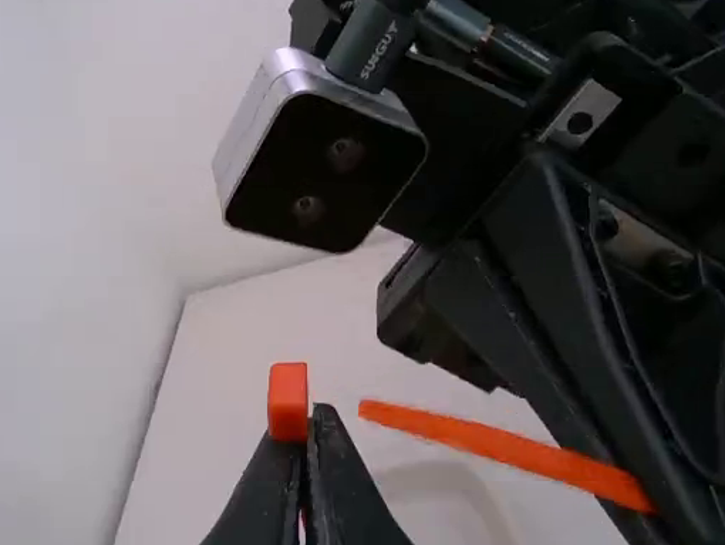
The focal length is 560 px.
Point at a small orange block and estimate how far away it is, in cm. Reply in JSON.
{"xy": [287, 380], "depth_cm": 7.9}
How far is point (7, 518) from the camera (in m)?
0.476
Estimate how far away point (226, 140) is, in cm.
14.0
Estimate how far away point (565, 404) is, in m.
0.100
